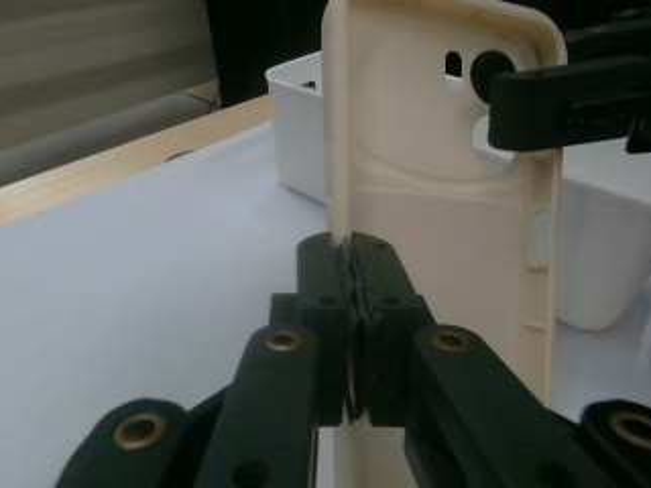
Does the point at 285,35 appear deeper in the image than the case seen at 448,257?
yes
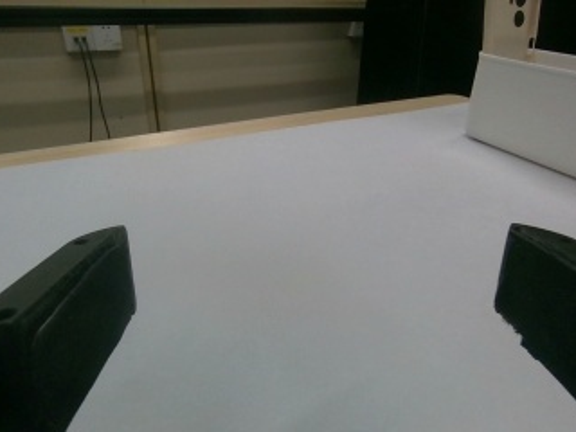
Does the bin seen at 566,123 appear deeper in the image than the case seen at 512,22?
no
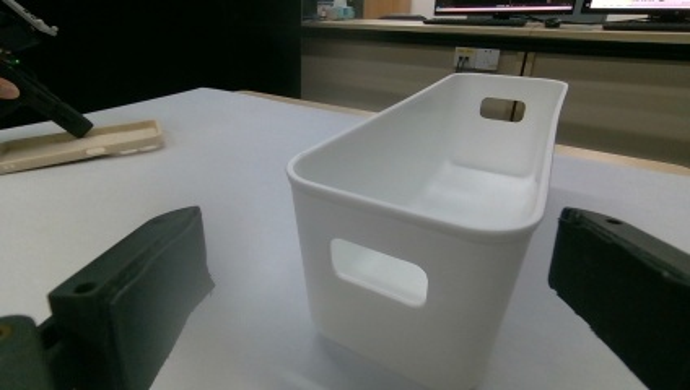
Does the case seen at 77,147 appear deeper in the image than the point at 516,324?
yes
